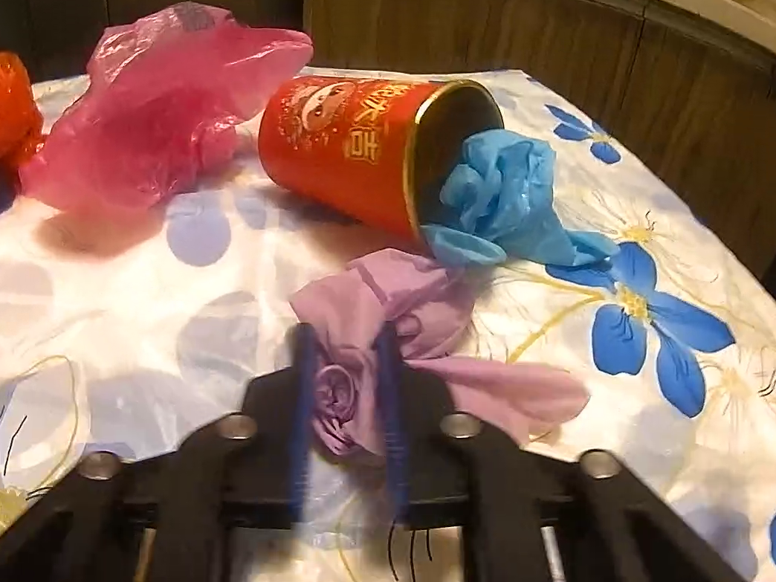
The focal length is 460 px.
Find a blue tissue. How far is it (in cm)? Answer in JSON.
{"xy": [496, 213], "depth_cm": 13.6}
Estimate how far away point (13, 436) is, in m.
0.101
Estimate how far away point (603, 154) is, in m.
0.322
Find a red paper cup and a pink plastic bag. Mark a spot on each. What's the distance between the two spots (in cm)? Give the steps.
Red paper cup: at (372, 149), depth ≈ 14.0 cm
Pink plastic bag: at (174, 79), depth ≈ 16.9 cm
Gap in the image plane ≈ 8.5 cm
Depth gap = 16.9 - 14.0 = 2.9 cm
Straight-line distance = √(gap in the image plane² + depth gap²) = √(8.5² + 2.9²) = 9.0 cm
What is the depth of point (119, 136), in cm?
15.6
